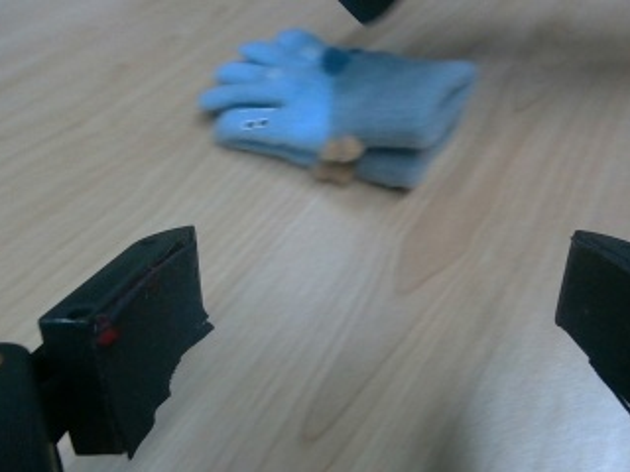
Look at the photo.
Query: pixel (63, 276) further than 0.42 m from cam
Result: No.
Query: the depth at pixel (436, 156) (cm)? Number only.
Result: 20
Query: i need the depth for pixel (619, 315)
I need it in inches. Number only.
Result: 3
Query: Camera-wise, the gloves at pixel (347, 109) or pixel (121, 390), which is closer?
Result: pixel (121, 390)
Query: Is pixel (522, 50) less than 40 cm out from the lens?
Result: Yes.
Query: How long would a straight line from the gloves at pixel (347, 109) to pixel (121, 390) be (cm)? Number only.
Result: 16
